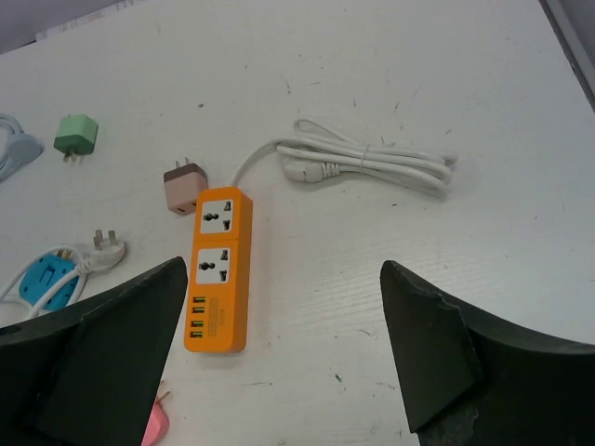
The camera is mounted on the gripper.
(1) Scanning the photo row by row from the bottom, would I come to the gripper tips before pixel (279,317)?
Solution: No.
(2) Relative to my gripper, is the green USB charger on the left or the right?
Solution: left
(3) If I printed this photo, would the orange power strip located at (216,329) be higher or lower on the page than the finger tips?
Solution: In the photo, the orange power strip located at (216,329) appears lower than the finger tips.
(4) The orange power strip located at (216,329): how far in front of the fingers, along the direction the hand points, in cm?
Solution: I'd say 5.3 centimetres.
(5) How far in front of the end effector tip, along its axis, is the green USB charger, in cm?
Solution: 30.0 centimetres ahead.
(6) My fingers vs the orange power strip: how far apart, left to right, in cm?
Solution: Should be 6.7 centimetres to the left.
